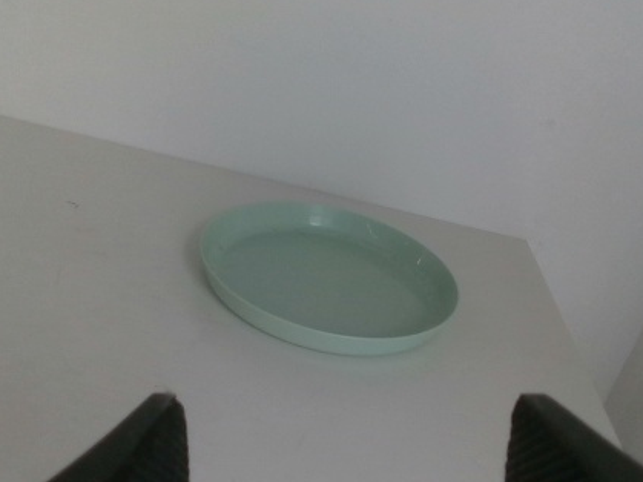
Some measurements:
Checking: how far is the surface at 530,406 from my camera right now? Reply in plain English.
Answer: The surface at 530,406 sits about 11.0 cm away.
Tell me the distance between the surface at 46,166 and the green bowl seen at 329,275. Reply in plain English.
Answer: Roughly 25.6 cm in a straight line.
Give me the depth of the green bowl seen at 329,275. Reply in plain English.
Answer: 51.3 cm.
Find the depth of the surface at 611,71. Reply in plain English.
Answer: Roughly 60.2 cm.
